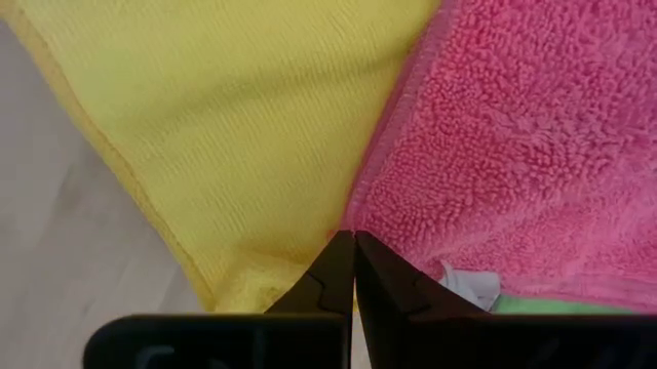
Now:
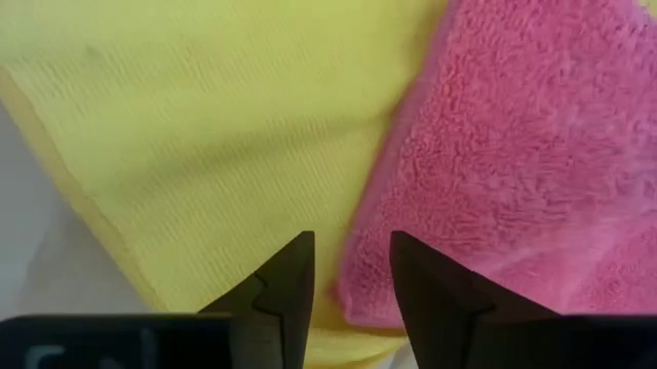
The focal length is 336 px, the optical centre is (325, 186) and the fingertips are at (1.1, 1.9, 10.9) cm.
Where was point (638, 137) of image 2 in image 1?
out of view
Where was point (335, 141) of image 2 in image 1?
[341, 82]
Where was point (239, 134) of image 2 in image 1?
[241, 72]
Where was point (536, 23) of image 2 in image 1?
out of view
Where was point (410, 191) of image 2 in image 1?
[428, 136]
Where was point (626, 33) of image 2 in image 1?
out of view
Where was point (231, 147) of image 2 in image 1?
[233, 84]
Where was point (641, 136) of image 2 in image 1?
out of view
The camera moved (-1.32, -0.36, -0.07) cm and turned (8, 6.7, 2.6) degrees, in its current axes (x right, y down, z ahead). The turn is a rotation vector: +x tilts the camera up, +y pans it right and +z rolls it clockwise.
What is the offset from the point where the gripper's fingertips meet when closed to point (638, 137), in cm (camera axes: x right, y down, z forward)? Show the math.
Match in image 1: out of view, so can't triangulate
Estimated depth: about 15.0 cm
Right of the camera: about 14.2 cm
Down from the camera: about -2.2 cm
Offset = (right, down, depth) - fingertips = (14.2, -2.2, 15.0) - (1.1, 1.9, 10.9) = (13.1, -4.1, 4.1) cm
Between the fingers? no
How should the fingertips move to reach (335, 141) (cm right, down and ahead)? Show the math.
Match in image 1: (341, 82)
Lens distortion: small
Corrected for the turn = (341, 82) rotated by (-8, -6.7, -2.6) degrees = (298, 132)
Parallax in x = 298 - 335 = -37 px
Pixels from centre = 298 - 325 = -27 px
Depth = (focal length * move right - pixels from centre * move ahead) / parallax = (336 * (-1.32) - (-27) * (-0.07)) / (-37) = (-443.52 - 1.89) / (-37) = -445.41 / (-37) = 12.0 cm
Right of the camera = (x - centre x) * depth / focal length = (335 - 325) * 12.0 / 336 = 0.4 cm
Down from the camera = (y - centre y) * depth / focal length = (141 - 186) * 12.0 / 336 = -1.6 cm
Offset = (right, down, depth) - fingertips = (0.4, -1.6, 12.0) - (1.1, 1.9, 10.9) = (-0.7, -3.5, 1.1) cm
Between the fingers? no
